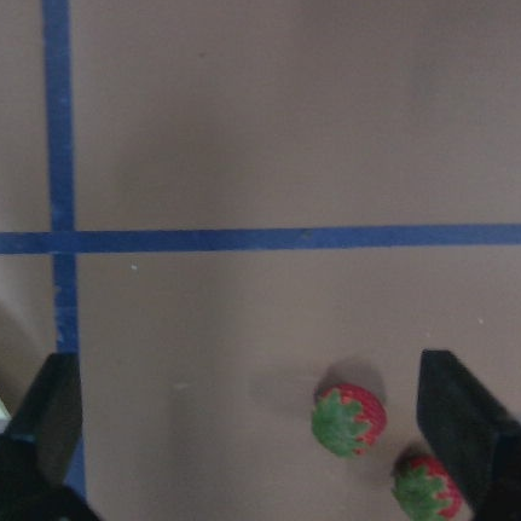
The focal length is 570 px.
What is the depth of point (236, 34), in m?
0.208
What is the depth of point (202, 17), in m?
0.205
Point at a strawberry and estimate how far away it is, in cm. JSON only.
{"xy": [348, 415], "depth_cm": 24.4}
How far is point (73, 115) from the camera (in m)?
0.213
